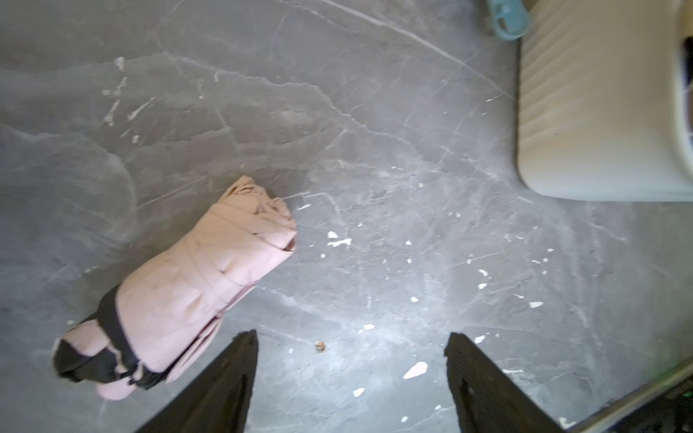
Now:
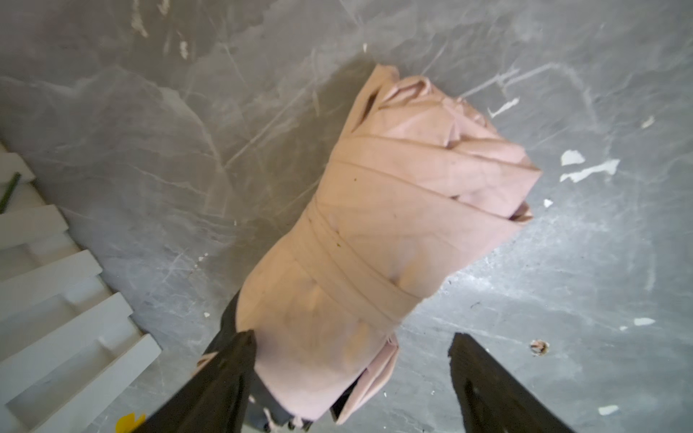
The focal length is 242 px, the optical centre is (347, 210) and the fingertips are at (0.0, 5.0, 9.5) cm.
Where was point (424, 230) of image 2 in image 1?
[239, 246]
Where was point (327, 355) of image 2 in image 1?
[173, 311]
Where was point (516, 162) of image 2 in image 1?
[284, 224]
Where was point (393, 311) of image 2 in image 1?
[217, 288]
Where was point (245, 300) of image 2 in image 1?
[128, 278]
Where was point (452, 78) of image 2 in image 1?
[281, 189]
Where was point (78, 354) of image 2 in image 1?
out of view
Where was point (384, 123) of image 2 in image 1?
[233, 200]
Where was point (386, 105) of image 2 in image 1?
[237, 193]
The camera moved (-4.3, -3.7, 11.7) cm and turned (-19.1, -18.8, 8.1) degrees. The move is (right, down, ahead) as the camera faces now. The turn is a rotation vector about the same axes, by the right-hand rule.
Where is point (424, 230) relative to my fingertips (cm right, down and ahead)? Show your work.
Match in image 1: (239, 246)
Lens distortion: small
Without the rotation = (239, 246) rotated by (19.1, 18.8, -8.1) degrees = (325, 173)
Parallax in x = 325 − 424 = -99 px
Pixels from centre = 325 − 347 = -22 px
Depth = (focal length × move right − pixels from centre × move ahead) / parallax = (242 × (-4.3) − (-22) × 11.7) / (-99) = (-1040.6 − (-257.4)) / (-99) = -783.2 / (-99) = 7.9 cm
Right of the camera = (x − centre x) × depth / focal length = (424 − 347) × 7.9 / 242 = 2.5 cm
Down from the camera = (y − centre y) × depth / focal length = (230 − 210) × 7.9 / 242 = 0.7 cm
Offset = (right, down, depth) − fingertips = (2.5, 0.7, 7.9) − (0.0, 5.0, 9.5) = (2.5, -4.3, -1.6) cm
Would the fingertips close on that exact spot? no
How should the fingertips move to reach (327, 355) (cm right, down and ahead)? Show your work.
Match in image 1: (173, 311)
Lens distortion: small
Without the rotation = (173, 311) rotated by (19.1, 18.8, -8.1) degrees = (289, 230)
Parallax in y = 230 − 355 = -125 px
Pixels from centre = 230 − 210 = 20 px
Depth = (focal length × move down − pixels from centre × move ahead) / parallax = (242 × (-3.7) − 20 × 11.7) / (-125) = (-895.4 − 234) / (-125) = -1129.4 / (-125) = 9.0 cm
Right of the camera ≈ -0.8 cm
Down from the camera ≈ 5.1 cm
Offset = (right, down, depth) − fingertips = (-0.8, 5.1, 9.0) − (0.0, 5.0, 9.5) = (-0.8, 0.1, -0.5) cm
Would the fingertips close on that exact spot? yes
